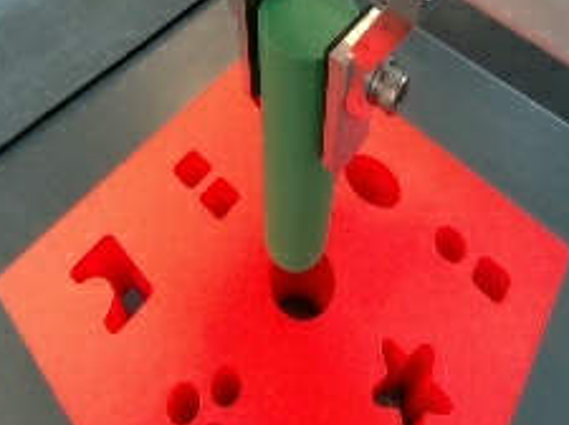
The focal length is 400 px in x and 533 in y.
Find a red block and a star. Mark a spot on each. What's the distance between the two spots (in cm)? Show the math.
Red block: at (201, 375), depth ≈ 18.7 cm
Star: at (408, 385), depth ≈ 21.5 cm
Difference in the image plane ≈ 10.9 cm
Depth difference = 21.5 - 18.7 = 2.8 cm
Total distance = √(difference in the image plane² + depth difference²) = √(10.9² + 2.8²) = 11.3 cm
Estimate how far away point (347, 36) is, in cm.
11.2
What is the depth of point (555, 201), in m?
0.303
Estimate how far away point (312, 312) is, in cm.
24.7
